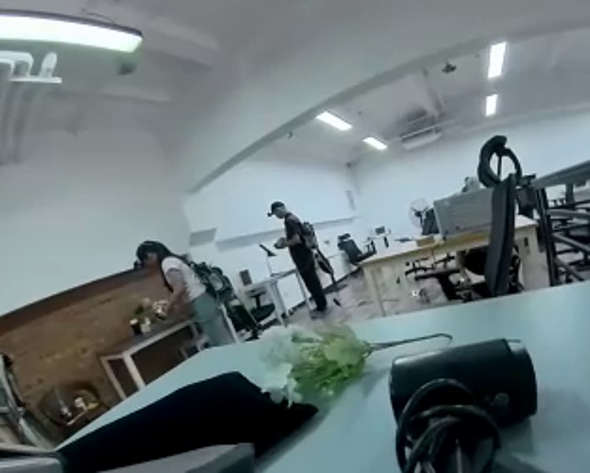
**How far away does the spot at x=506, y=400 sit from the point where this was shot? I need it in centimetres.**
It's about 13.7 cm away.

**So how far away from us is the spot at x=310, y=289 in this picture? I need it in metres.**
I'd say 4.007 m.

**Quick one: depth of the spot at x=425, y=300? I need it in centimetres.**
Around 288.3 cm.

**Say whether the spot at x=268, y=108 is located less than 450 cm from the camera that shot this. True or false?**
True.

